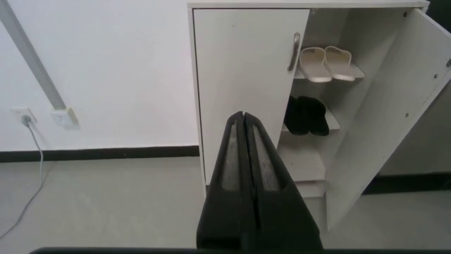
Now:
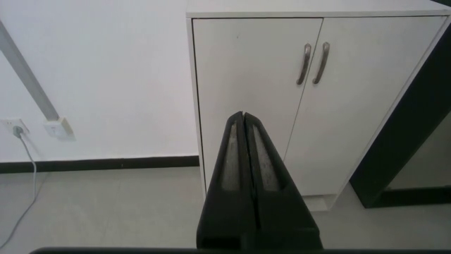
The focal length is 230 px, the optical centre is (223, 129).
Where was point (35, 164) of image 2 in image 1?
[42, 152]
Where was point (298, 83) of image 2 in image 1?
[289, 70]
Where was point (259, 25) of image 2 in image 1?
[253, 15]
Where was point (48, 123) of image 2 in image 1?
[56, 112]
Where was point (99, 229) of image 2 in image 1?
[103, 214]
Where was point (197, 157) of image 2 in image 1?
[197, 147]
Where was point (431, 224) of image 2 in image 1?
[418, 210]
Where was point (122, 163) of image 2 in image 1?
[125, 152]
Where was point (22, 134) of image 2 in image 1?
[30, 123]
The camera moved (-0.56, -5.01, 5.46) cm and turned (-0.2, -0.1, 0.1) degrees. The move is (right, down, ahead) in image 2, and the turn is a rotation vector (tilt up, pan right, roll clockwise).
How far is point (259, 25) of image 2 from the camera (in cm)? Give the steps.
Match in image 1: (253, 15)
Lens distortion: small
Without the rotation = (253, 15) rotated by (0.2, 0.1, -0.1) degrees = (253, 14)
Parallax in y = 14 − 25 = -11 px
Pixels from centre = 14 − 129 = -115 px
Depth = (focal length × move down − pixels from centre × move ahead) / parallax = (230 × (-5.01) − (-115) × 5.46) / (-11) = (-1152.3 − (-627.9)) / (-11) = -524.4 / (-11) = 47.7 cm
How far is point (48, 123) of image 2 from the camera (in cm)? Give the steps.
Match in image 1: (56, 112)
Lens distortion: small
Without the rotation = (56, 112) rotated by (0.2, 0.1, -0.1) degrees = (57, 112)
Parallax in y = 112 − 123 = -11 px
Pixels from centre = 112 − 129 = -17 px
Depth = (focal length × move down − pixels from centre × move ahead) / parallax = (230 × (-5.01) − (-17) × 5.46) / (-11) = (-1152.3 − (-92.82)) / (-11) = -1059.48 / (-11) = 96.3 cm
